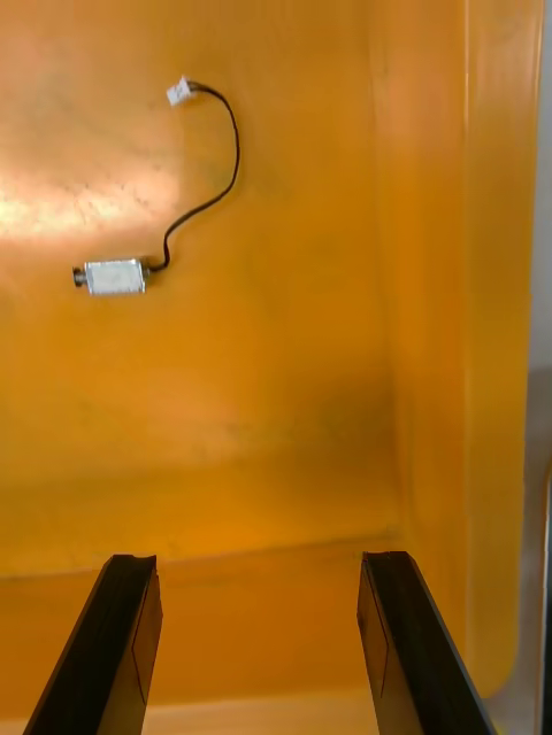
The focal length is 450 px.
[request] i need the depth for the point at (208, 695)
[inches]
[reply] About 6.4 in
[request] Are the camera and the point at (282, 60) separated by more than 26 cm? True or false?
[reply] False
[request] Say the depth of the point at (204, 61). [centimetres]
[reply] About 14.5 cm
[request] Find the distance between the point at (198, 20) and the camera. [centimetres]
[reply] About 14.1 cm
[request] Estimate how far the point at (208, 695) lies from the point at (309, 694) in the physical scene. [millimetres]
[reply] About 37 mm
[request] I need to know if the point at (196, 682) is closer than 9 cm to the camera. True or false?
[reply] False
